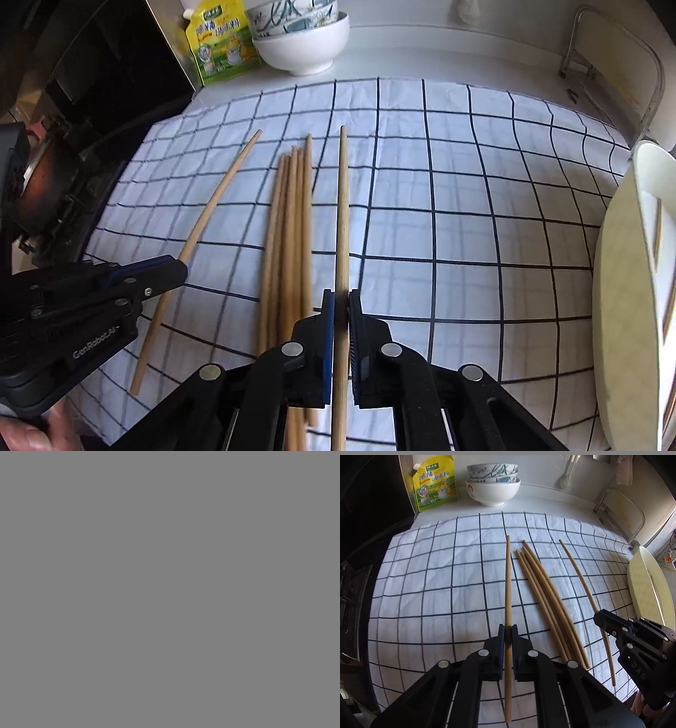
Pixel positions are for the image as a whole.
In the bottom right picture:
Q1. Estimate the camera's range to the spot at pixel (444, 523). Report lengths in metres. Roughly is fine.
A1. 0.21 m

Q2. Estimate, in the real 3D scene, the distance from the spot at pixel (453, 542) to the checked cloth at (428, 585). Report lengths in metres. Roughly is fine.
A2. 0.09 m

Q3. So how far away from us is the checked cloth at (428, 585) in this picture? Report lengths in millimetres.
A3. 171 mm

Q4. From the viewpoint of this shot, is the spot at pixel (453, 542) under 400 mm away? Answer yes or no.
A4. yes

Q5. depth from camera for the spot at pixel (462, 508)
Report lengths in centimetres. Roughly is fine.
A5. 27 cm

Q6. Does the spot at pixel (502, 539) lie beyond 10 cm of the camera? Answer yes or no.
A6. yes

